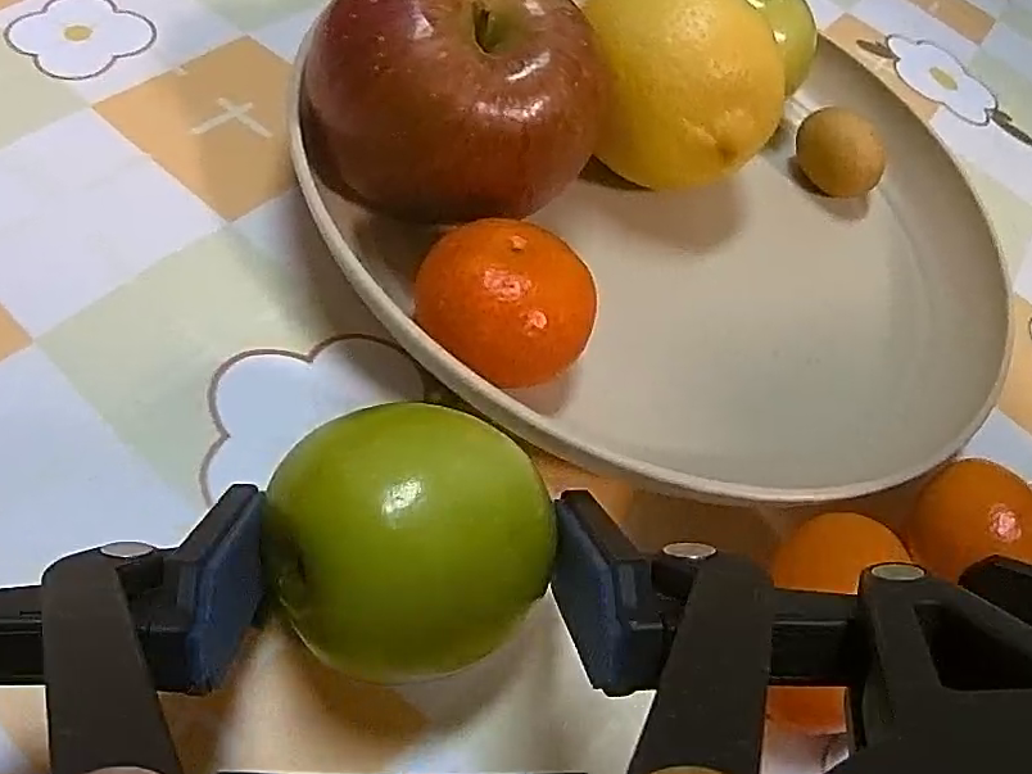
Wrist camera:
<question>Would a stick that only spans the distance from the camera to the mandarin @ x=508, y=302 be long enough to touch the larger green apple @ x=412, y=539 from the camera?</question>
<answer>yes</answer>
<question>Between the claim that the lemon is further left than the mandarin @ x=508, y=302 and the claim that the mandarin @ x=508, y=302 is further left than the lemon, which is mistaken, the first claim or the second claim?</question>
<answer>the first claim</answer>
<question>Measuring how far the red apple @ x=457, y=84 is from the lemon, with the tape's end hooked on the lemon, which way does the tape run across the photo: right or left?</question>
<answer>left</answer>
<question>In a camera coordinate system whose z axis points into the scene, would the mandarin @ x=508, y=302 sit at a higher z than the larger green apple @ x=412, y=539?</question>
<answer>yes</answer>
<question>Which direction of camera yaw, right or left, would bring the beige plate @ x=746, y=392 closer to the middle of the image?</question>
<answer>right</answer>
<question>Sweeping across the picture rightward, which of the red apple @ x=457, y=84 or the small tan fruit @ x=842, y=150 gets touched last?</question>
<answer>the small tan fruit</answer>
